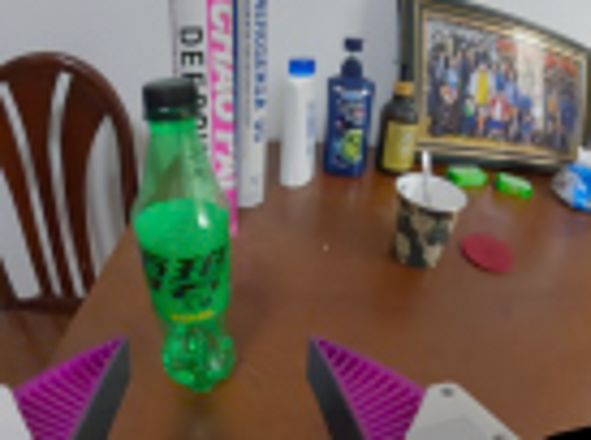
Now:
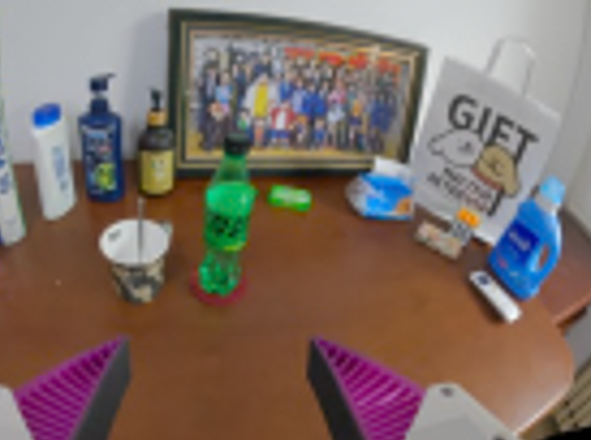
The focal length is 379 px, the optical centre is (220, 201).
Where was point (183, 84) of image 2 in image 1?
[416, 63]
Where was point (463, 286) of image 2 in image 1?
out of view
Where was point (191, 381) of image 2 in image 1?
[497, 344]
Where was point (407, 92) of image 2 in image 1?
[584, 92]
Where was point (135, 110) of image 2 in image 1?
hidden
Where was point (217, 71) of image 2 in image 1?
[446, 54]
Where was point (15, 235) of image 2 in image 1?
[255, 197]
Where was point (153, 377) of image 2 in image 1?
[461, 342]
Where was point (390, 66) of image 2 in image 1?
[570, 66]
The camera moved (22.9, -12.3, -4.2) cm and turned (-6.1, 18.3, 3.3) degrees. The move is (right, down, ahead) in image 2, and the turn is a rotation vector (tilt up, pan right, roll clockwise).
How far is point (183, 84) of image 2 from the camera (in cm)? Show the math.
Same point in image 1: (416, 63)
Lens distortion: too large to triangulate
Estimated depth ≈ 72.7 cm
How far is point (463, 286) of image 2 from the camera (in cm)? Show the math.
Same point in image 1: out of view, so can't triangulate
Estimated depth ≈ 60.1 cm
